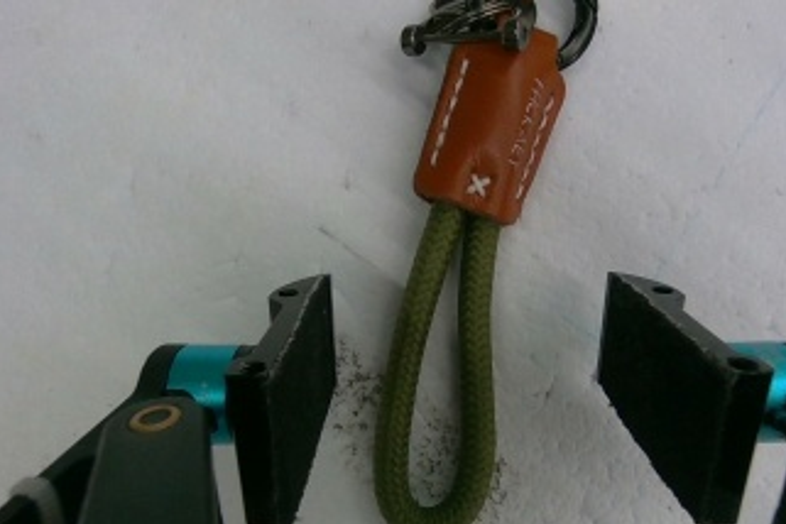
1. the brown leather sleeve how wide
22 mm
2. Camera distance of the brown leather sleeve?
The depth is 99 mm.
